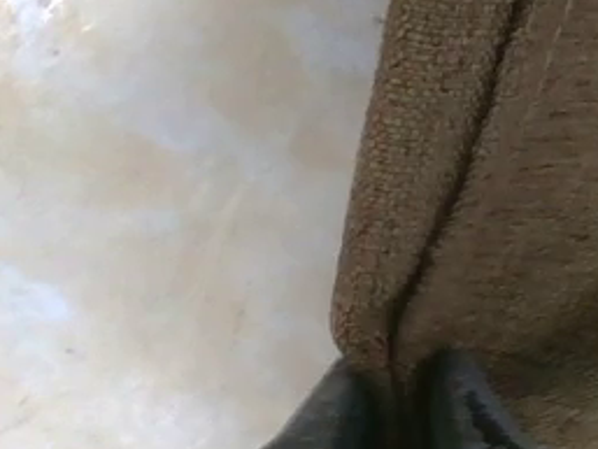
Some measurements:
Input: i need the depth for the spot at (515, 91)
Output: Around 12.8 centimetres
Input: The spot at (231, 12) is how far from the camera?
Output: Around 13.1 centimetres
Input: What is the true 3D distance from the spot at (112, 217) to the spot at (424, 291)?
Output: Around 4.4 centimetres
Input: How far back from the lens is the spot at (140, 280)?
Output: Around 14.5 centimetres
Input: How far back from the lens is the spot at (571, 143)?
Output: Around 13.2 centimetres
